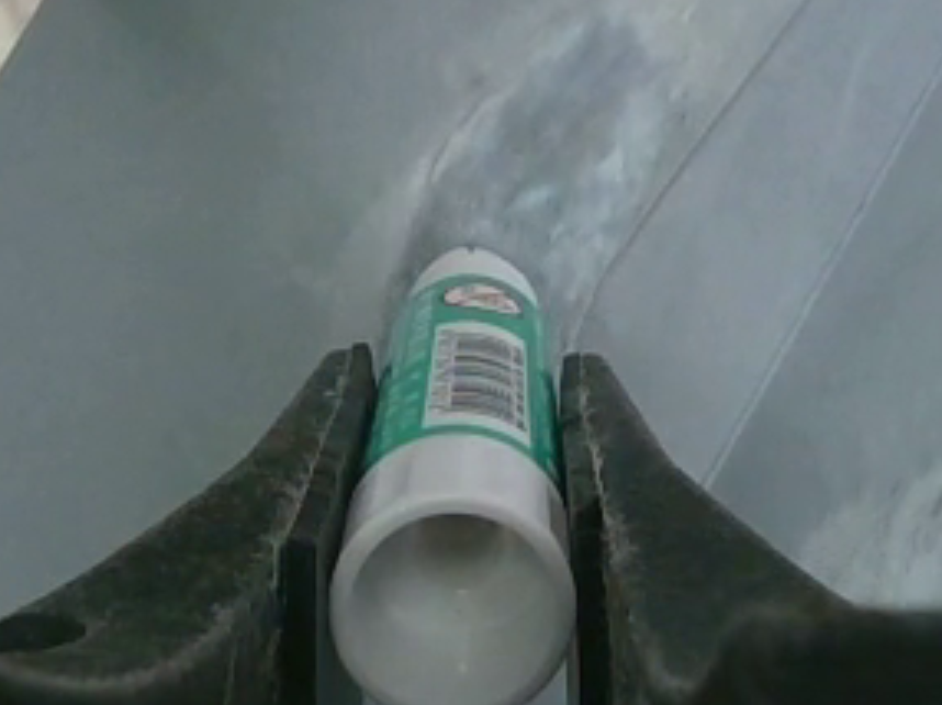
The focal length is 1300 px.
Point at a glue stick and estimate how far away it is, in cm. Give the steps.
Position in the image: (456, 555)
Opposite edges: (357, 484), (561, 484)
Span in the image = 561 - 357 = 204 px
Actual span ≈ 1.7 cm
Distance = focal length · actual span / span in the image = 1300 · 1.7 / 204 = 10.8 cm
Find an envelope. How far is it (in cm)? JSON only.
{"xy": [887, 242], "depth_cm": 18.1}
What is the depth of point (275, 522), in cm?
9.5
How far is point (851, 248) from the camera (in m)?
0.18
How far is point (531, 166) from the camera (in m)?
0.17
